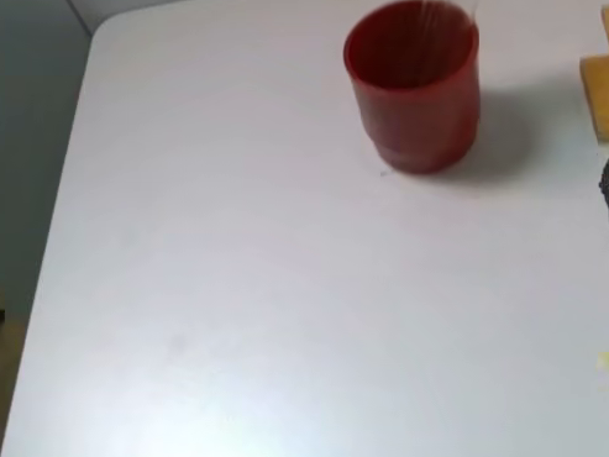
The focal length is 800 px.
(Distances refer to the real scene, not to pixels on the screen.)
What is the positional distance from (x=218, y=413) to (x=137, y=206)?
17.7 centimetres

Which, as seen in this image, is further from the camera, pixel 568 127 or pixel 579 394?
pixel 568 127

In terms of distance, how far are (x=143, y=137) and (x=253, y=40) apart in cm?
12.4

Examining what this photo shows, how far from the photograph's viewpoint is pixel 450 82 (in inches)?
18.28

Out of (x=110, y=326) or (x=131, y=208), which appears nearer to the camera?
(x=110, y=326)

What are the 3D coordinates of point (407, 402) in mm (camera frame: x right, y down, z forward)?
(57, 98, 464)

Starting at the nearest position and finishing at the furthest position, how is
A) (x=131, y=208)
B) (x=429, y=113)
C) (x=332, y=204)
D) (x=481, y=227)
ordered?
1. (x=429, y=113)
2. (x=481, y=227)
3. (x=332, y=204)
4. (x=131, y=208)

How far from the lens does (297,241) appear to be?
539 mm

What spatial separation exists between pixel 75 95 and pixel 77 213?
0.27 meters

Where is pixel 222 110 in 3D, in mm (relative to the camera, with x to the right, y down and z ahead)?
(-65, -93, 618)

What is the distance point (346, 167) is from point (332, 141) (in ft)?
0.09

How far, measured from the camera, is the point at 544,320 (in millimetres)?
473

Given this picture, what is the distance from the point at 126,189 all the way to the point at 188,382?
0.17 m

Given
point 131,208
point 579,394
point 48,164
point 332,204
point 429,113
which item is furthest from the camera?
point 48,164

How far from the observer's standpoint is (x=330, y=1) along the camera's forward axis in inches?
25.87

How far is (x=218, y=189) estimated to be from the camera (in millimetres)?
577

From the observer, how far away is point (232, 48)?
652 mm

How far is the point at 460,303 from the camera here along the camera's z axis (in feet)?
1.61

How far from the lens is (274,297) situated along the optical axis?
1.706 ft

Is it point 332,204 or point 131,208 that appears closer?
point 332,204

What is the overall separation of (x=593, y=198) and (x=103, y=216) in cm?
33.9

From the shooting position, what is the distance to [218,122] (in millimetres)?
611

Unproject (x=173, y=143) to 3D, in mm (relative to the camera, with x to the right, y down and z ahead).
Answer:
(-103, -66, 611)
